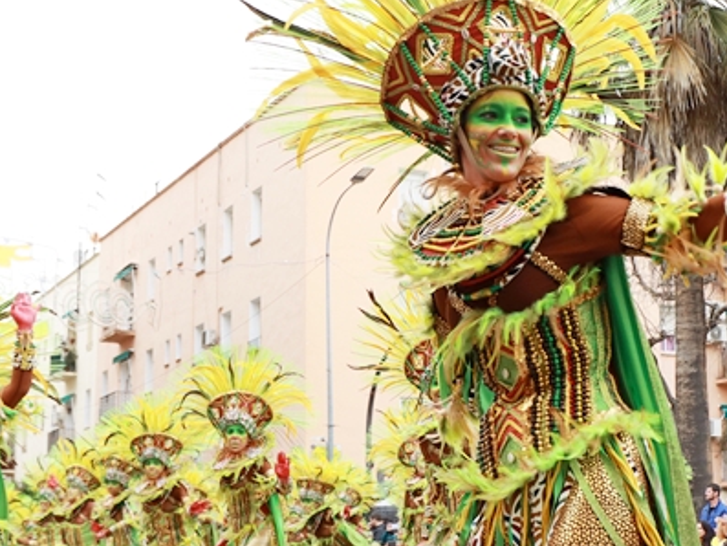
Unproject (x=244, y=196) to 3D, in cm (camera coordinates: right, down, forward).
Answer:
(-297, -192, 4385)

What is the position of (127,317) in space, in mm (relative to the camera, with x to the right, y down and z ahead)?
(-7352, 1403, 54981)

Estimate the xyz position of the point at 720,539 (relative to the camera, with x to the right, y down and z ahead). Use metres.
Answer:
(4.25, 3.18, 20.24)

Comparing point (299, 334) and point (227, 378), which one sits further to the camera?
point (299, 334)

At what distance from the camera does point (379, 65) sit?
4738 mm

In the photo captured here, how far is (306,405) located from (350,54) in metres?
8.99

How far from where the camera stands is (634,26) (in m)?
4.84

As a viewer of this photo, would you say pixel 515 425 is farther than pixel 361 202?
No

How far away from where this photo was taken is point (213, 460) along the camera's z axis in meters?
13.6

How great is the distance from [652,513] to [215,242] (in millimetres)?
42339

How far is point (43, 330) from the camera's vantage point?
27.5 ft

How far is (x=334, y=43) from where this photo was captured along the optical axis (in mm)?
4818

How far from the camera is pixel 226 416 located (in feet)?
42.1

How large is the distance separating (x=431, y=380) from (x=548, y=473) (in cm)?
67

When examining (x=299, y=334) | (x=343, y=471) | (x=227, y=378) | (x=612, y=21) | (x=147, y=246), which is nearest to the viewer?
(x=612, y=21)

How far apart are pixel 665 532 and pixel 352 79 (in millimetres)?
1558

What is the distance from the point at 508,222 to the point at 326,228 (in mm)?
34608

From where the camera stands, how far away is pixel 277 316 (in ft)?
134

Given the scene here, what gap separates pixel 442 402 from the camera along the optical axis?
4773 mm

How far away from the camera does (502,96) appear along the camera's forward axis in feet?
14.6

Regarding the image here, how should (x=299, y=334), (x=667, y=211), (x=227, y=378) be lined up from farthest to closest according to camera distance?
(x=299, y=334), (x=227, y=378), (x=667, y=211)

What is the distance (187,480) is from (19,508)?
19.4 ft

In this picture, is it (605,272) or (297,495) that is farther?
(297,495)
